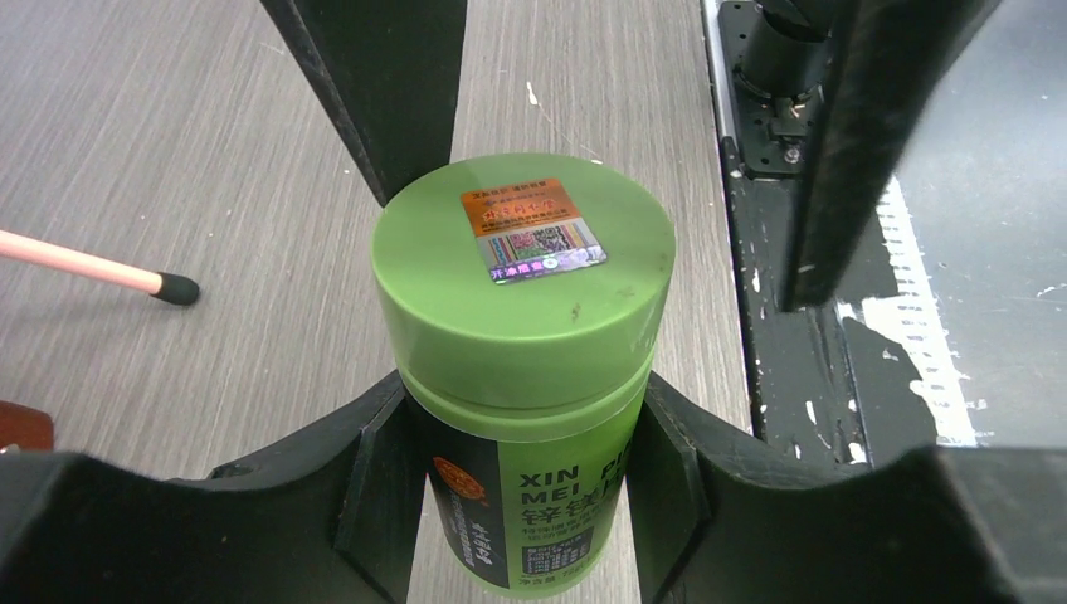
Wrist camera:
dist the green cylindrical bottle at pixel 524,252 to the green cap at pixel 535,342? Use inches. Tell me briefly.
About 0.7 in apart.
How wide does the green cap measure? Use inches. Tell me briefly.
Somewhere near 1.7 in.
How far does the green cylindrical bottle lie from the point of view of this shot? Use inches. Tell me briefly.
Roughly 3.4 in.
